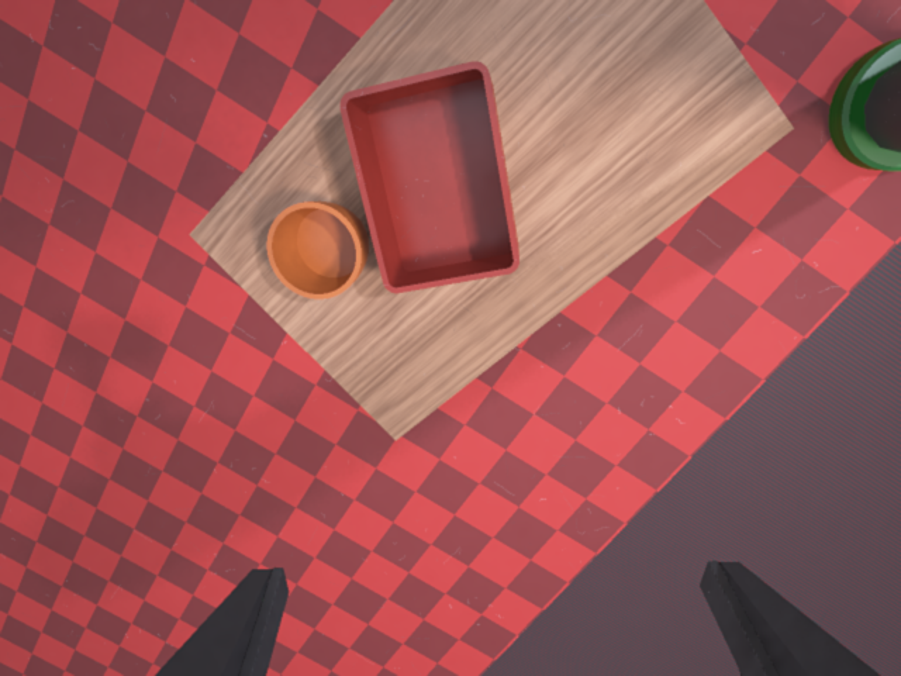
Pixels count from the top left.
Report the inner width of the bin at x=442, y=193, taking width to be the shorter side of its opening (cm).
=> 10 cm
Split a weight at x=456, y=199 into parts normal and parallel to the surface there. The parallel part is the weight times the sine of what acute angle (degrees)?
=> 0°
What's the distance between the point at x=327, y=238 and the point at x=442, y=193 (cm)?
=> 11 cm
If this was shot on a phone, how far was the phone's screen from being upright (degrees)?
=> 69°
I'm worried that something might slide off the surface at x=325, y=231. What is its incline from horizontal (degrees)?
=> 0°
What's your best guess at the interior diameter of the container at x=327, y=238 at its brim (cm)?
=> 7 cm
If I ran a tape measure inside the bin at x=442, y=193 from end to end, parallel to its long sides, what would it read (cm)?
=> 14 cm
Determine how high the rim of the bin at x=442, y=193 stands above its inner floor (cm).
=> 6 cm
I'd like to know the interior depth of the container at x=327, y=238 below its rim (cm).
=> 4 cm
